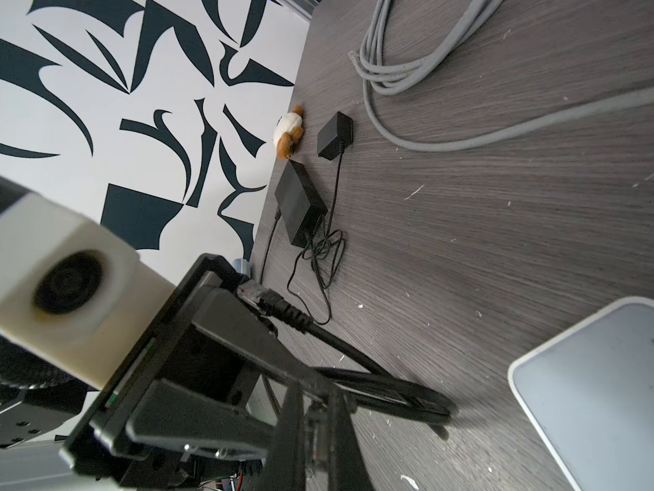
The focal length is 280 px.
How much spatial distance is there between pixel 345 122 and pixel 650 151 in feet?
0.912

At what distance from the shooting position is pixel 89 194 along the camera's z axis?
0.534m

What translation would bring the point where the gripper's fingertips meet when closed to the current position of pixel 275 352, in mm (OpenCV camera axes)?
(-22, -8, 26)

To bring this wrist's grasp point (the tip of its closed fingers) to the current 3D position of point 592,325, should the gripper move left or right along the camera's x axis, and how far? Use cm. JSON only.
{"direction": "right", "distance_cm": 11.7}

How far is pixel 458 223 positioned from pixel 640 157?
0.094 metres

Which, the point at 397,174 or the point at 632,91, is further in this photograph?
the point at 397,174

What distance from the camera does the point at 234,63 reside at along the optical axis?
60.1 cm

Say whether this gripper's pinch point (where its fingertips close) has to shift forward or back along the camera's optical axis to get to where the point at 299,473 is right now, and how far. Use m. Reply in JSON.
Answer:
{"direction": "back", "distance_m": 0.029}

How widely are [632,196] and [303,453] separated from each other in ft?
0.596

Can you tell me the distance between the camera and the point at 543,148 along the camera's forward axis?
16.9 centimetres

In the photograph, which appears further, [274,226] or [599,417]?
[274,226]

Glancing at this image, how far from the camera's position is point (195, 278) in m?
0.151

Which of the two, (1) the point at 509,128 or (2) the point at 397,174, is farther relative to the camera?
(2) the point at 397,174

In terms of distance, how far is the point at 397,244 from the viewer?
10.08 inches

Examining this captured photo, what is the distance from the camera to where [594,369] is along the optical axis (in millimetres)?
116

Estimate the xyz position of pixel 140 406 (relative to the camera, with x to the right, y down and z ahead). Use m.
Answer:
(-0.074, 0.059, 0.107)

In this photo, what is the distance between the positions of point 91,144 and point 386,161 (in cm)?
56.5

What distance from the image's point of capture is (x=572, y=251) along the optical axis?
5.83 inches

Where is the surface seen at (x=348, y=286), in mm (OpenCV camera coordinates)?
(24, 43, 305)

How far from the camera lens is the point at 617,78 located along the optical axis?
14.7 centimetres

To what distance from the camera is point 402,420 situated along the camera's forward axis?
214 mm

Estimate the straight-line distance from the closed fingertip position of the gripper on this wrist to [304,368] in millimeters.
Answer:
24

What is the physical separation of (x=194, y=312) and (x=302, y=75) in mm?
566

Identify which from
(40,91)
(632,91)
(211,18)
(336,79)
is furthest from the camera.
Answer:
(211,18)

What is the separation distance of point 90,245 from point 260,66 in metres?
0.669

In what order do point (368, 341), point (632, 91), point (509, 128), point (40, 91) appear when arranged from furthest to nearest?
1. point (40, 91)
2. point (368, 341)
3. point (509, 128)
4. point (632, 91)

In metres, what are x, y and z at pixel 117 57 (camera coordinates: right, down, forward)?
(-0.388, -0.326, 0.510)
